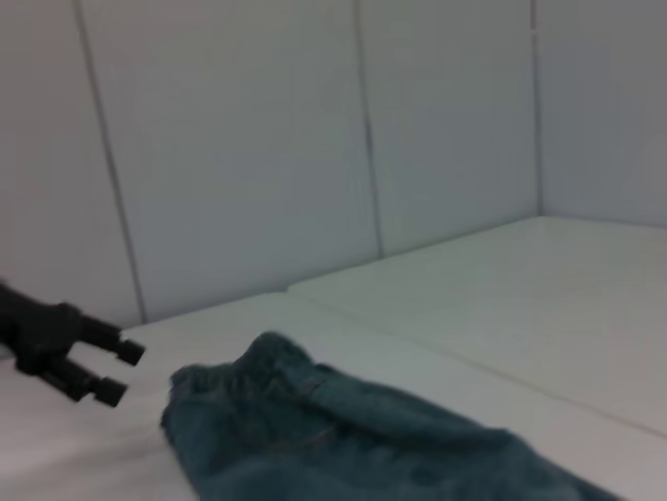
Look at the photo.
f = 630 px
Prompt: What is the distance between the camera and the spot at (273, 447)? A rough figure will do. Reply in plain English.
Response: That's 47 cm.

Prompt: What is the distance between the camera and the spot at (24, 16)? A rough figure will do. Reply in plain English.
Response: That's 67 cm.

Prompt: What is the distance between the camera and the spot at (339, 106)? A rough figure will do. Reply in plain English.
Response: That's 87 cm.

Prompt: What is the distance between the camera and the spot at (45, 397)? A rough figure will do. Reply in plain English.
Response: That's 61 cm.

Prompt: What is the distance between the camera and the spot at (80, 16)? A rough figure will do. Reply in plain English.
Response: That's 69 cm.

